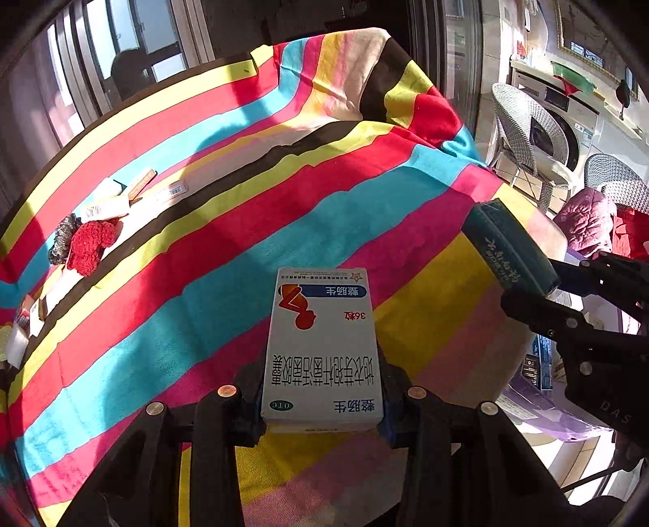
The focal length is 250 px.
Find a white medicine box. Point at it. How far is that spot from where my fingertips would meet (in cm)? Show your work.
Where the fingertips would meet: at (320, 345), depth ≈ 13.1 cm
White medicine box: at (321, 378), depth ≈ 7.6 cm
Forward = object depth − fingertip depth = 7.6 − 13.1 = -5.5 cm
Right of the fingertips ≈ 0.0 cm
Down from the fingertips ≈ -0.3 cm
Distance = √(forward² + right² + down²) = √((-5.5)² + 0.0² + (-0.3)²) = 5.5 cm
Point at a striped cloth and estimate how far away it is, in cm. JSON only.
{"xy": [316, 151], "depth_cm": 28.3}
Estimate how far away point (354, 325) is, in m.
0.089
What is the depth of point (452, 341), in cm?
12.5
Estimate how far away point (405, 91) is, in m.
0.234
